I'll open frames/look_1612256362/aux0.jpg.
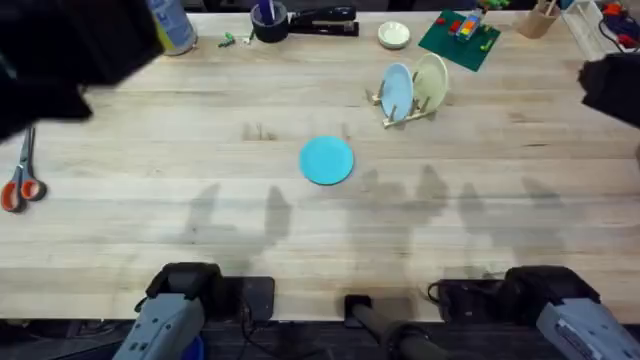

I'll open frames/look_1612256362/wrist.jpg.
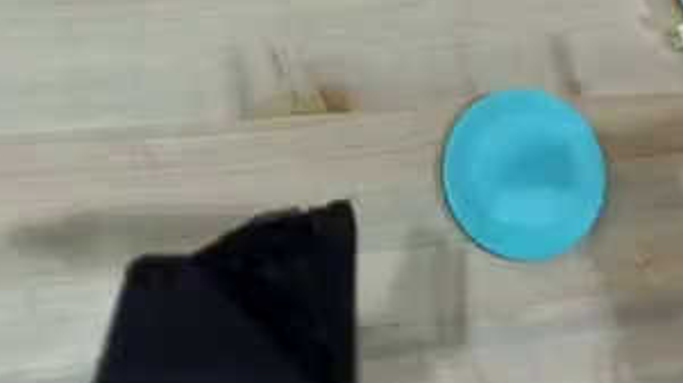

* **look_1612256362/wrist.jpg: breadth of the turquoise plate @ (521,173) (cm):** 6.8
